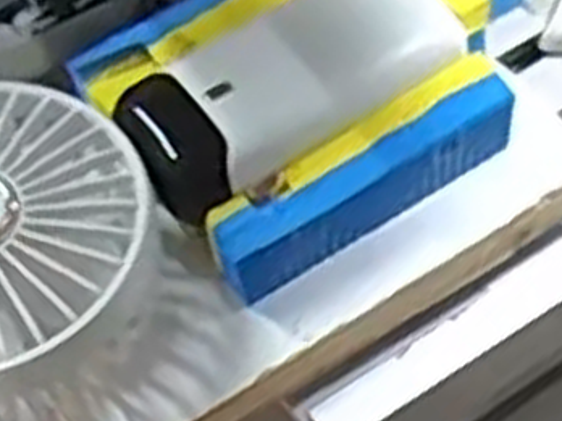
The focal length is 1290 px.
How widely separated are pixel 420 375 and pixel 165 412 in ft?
0.234

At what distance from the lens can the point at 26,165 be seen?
0.333m

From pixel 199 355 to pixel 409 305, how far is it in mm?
60

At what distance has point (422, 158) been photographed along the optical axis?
355 mm

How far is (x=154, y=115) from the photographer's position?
35.4cm

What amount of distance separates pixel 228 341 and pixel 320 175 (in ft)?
0.168

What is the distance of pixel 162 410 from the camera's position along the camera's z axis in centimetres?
33.7

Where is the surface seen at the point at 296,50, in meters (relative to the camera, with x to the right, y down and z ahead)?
(0.004, -0.043, 0.355)

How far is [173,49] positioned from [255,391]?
104mm

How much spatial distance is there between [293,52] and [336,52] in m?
0.012

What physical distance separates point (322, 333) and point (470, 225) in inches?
2.20

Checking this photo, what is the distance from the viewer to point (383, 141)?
35.2 cm

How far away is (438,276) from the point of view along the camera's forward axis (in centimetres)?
36.0

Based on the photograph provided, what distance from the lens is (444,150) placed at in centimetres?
35.9

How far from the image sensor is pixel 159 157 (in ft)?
1.140

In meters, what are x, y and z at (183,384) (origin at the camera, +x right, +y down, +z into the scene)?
(-0.026, 0.046, 0.341)

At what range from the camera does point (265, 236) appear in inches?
13.35

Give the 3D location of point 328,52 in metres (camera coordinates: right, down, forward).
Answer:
(0.013, -0.043, 0.354)
